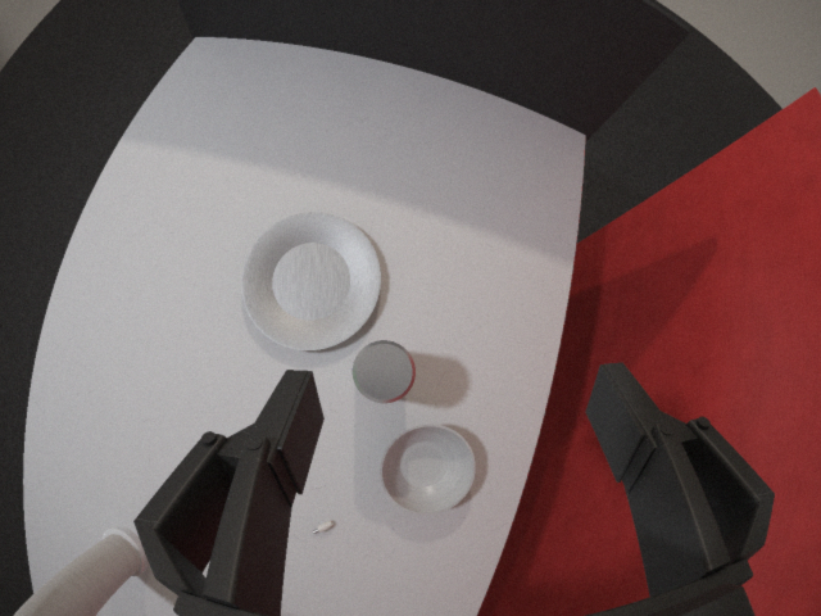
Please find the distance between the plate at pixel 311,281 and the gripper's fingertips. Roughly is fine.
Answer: 41 cm
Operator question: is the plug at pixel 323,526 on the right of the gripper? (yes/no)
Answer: no
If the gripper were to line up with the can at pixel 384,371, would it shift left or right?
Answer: left
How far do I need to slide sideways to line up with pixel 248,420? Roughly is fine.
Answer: left 25 cm
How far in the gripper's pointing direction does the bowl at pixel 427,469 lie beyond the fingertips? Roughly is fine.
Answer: 22 cm
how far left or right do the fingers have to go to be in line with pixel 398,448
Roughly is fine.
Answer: left 5 cm
